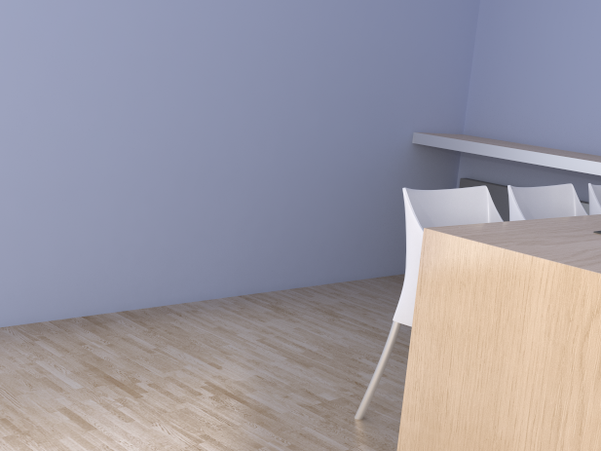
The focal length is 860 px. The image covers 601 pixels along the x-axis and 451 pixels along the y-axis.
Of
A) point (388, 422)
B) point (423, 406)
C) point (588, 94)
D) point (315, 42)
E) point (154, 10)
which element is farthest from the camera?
point (588, 94)

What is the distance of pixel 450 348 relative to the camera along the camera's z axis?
239cm

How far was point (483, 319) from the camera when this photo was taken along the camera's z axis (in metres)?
2.30

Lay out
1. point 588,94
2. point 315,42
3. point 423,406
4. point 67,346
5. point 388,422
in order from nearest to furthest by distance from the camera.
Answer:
point 423,406 → point 388,422 → point 67,346 → point 315,42 → point 588,94

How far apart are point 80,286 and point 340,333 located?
3.69 ft

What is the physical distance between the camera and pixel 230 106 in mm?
4032

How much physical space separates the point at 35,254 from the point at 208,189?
85 cm

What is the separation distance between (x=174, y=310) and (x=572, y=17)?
2629 millimetres

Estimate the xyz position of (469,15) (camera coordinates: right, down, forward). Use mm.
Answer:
(995, -1236, 5037)

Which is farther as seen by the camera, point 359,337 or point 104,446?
point 359,337

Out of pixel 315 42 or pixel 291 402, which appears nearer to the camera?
pixel 291 402

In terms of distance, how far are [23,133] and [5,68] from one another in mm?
253

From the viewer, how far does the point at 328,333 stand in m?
3.79

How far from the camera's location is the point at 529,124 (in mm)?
4857

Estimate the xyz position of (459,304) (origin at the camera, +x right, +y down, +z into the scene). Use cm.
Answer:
(44, 22, 236)

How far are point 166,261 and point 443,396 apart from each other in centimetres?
187

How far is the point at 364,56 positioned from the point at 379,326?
147 cm

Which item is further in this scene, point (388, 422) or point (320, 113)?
point (320, 113)

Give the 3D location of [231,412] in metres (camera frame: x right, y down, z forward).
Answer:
(-0.23, 0.61, 2.84)

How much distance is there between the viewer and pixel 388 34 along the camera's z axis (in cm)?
462

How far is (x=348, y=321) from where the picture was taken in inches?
157

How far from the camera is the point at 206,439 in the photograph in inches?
103

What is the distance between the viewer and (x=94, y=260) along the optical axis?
3724 millimetres
